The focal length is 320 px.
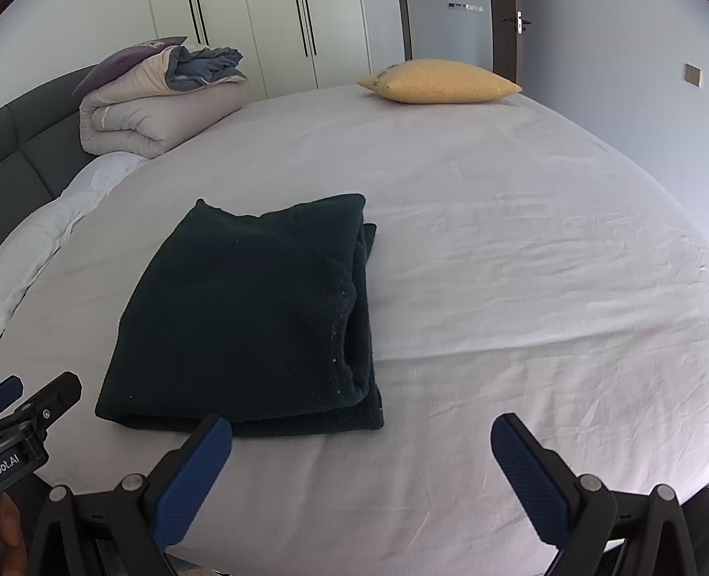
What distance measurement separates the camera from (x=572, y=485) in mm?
58

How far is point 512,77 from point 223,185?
2.657m

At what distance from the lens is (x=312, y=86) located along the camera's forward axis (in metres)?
1.885

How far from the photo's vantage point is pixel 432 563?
0.382 ft

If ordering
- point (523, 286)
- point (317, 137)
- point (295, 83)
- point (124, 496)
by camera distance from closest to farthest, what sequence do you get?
point (124, 496)
point (523, 286)
point (317, 137)
point (295, 83)

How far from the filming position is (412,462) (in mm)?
160

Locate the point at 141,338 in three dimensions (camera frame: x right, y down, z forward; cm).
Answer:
(-16.3, 3.4, 20.3)

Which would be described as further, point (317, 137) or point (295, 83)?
point (295, 83)

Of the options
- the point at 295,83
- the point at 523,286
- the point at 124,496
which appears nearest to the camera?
the point at 124,496

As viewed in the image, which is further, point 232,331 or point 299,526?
point 232,331

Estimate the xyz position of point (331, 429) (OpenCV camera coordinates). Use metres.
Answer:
(-0.014, 0.083, 0.176)

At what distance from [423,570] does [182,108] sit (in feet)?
4.519

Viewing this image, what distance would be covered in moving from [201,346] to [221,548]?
5.33 inches

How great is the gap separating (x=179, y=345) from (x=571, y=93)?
2.383m

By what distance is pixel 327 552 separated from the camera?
0.129 metres

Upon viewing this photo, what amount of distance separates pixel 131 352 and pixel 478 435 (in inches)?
9.91

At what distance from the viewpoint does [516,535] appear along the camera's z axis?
11.6 centimetres

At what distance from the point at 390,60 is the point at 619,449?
2654mm

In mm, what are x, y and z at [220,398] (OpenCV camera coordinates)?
(-83, 66, 175)

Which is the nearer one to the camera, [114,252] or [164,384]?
[164,384]

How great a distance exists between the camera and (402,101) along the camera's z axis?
77.2cm

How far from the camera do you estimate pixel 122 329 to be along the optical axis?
0.213 m

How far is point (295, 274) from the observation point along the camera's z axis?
224mm
